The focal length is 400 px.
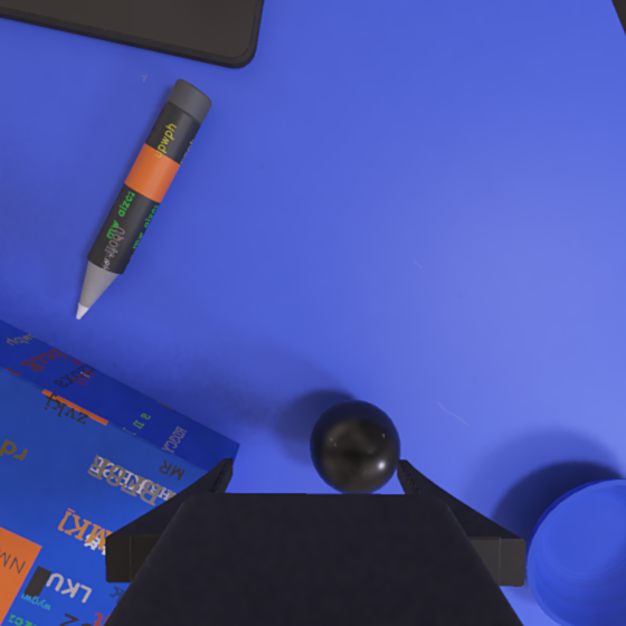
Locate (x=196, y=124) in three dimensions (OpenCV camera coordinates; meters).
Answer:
(-0.051, -0.082, 0.174)

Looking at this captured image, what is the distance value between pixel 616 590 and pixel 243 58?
331mm

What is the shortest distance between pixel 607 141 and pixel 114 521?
286 millimetres

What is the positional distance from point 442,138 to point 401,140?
0.75 inches

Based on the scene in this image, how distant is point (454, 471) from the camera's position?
0.215 meters

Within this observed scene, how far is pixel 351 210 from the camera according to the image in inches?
7.55

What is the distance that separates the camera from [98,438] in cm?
17.1

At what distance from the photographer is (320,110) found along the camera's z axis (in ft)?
0.604

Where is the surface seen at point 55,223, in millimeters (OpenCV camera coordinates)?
(-123, -43, 190)

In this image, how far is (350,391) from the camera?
0.207m

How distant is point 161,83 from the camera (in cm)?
18.1

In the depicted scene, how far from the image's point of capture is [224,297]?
0.198 m

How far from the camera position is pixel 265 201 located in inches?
7.49

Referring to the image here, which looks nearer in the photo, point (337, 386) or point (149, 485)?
point (149, 485)

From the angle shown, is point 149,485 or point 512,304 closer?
point 149,485

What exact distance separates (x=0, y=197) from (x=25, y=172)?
0.055 feet
